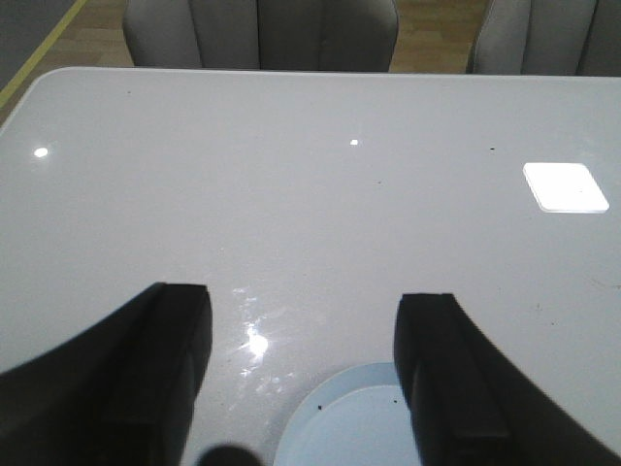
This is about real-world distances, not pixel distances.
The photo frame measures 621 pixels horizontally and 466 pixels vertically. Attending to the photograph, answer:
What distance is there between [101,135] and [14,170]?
4.12 inches

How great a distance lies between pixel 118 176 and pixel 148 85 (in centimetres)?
19.3

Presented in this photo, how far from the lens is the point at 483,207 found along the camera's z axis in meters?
0.535

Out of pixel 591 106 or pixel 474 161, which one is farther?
pixel 591 106

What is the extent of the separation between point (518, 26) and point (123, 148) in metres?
0.678

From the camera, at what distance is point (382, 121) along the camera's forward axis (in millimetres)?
644

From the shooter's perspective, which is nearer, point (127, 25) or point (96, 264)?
point (96, 264)

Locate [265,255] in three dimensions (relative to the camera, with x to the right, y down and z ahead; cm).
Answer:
(-4.6, 4.5, 47.7)

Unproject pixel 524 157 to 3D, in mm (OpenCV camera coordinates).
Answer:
(267, -67, 599)

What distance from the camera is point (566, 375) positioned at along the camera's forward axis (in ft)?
1.310

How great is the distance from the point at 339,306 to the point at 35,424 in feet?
1.263

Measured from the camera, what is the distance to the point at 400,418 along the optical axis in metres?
0.370

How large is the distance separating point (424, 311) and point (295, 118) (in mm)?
560

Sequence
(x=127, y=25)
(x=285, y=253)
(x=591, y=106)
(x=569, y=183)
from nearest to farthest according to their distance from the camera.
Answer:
(x=285, y=253) < (x=569, y=183) < (x=591, y=106) < (x=127, y=25)

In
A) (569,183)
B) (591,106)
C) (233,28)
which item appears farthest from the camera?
(233,28)

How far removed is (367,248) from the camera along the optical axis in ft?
1.602

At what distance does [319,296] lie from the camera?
0.445 metres

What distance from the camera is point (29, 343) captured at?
0.404 meters

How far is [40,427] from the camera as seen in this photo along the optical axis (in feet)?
0.208

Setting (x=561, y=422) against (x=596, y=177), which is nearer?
(x=561, y=422)

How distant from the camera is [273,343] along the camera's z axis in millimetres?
411

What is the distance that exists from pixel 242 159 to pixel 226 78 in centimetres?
19.1

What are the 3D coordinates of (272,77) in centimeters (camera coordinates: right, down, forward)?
(-5.9, -20.1, 71.5)
